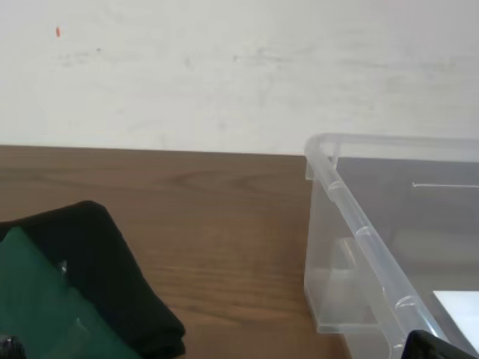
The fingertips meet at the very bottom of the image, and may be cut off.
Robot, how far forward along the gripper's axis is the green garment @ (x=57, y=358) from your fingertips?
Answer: 3.5 inches.
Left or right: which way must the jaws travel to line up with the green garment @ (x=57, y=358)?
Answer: Left.
